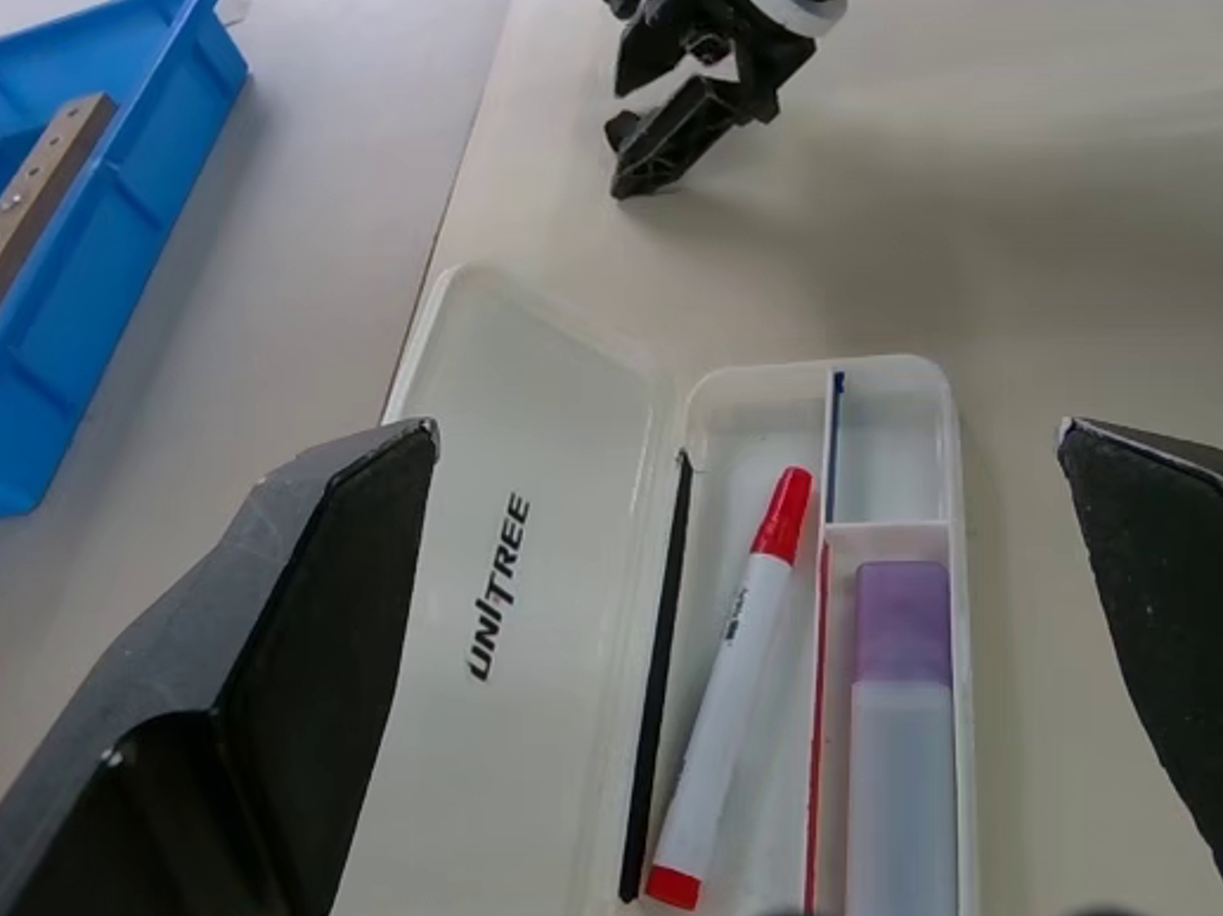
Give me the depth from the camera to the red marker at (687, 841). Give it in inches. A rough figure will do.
9 inches.
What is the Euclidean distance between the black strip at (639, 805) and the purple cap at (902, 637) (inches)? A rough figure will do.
3 inches.
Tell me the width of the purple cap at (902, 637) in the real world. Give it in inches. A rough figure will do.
1 inch.
